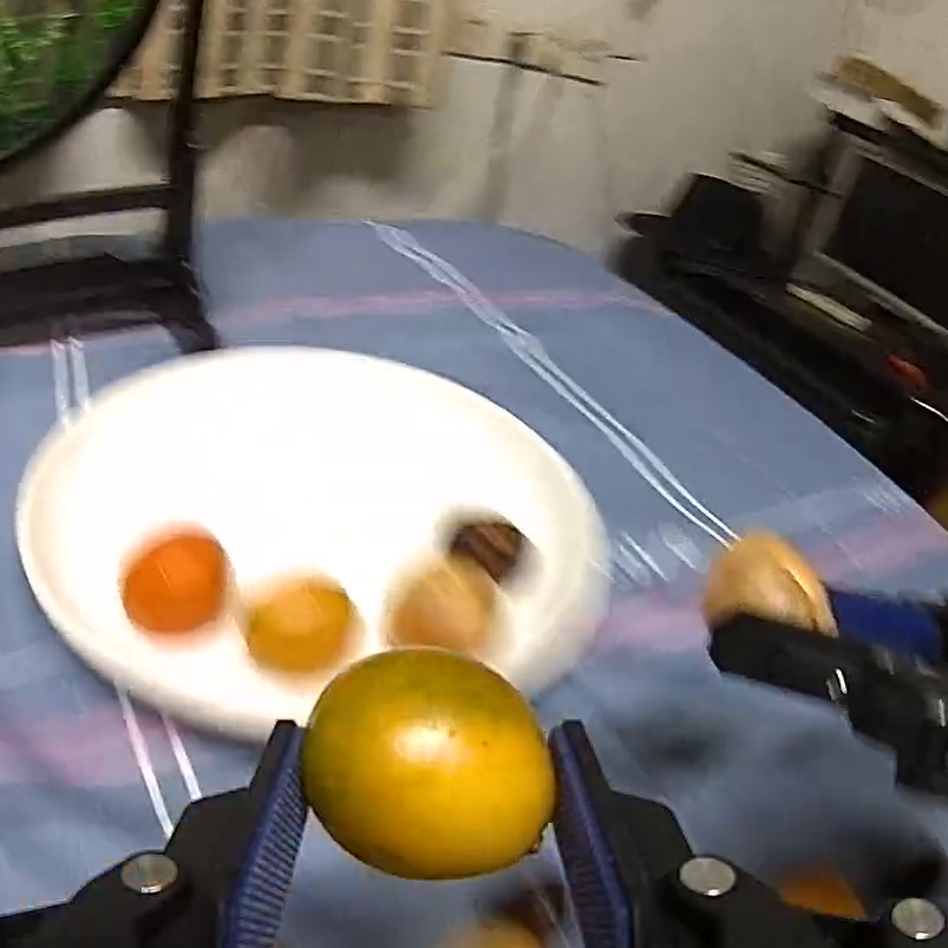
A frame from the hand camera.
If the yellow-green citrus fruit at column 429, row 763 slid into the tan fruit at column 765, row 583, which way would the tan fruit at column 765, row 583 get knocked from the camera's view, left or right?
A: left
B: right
B
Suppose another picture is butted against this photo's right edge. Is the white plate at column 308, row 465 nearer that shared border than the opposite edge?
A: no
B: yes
A
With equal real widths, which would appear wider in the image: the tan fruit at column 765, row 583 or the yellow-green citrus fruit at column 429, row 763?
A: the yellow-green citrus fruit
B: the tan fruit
A
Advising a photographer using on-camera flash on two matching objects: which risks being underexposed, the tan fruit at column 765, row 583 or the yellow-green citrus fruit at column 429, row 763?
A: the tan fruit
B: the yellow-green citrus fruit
A
